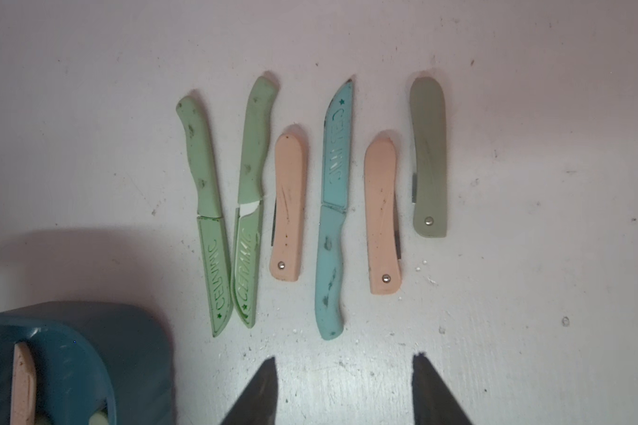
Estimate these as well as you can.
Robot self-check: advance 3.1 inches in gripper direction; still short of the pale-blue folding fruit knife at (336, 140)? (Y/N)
Y
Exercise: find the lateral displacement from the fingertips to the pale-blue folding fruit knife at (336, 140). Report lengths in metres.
0.012 metres to the left
